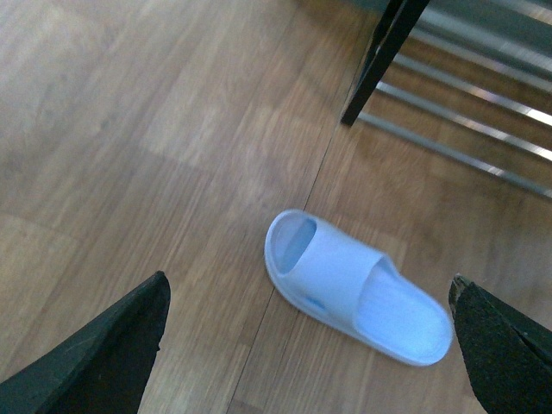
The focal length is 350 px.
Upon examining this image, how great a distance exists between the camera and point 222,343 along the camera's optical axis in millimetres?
395

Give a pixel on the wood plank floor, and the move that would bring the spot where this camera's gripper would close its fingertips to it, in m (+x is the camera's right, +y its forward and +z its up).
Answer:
(130, 129), offset (-0.210, 0.375, 0.135)

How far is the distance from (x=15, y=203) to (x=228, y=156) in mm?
277

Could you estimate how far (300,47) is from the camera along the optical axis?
53.6 centimetres

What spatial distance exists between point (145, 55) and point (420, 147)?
43.5 cm

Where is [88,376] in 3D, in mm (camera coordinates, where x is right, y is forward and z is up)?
(-35, 63, -31)

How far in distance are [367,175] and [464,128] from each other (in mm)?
188

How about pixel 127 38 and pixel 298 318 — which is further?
pixel 127 38

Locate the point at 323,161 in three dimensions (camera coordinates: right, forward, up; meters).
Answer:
(0.067, 0.478, 0.070)

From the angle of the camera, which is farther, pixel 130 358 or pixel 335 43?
pixel 335 43

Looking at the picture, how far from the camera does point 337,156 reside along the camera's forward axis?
0.482 m

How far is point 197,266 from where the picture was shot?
422 millimetres

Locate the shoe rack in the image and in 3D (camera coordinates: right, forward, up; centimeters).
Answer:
(384, 52), at (12.0, 37.7, 17.6)

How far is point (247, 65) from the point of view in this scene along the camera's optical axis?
0.519 m

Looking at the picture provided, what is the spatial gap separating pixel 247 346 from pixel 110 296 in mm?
171

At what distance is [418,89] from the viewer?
0.533 meters

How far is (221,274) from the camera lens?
41.9 centimetres

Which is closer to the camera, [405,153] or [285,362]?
[285,362]

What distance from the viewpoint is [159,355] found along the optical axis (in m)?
0.386
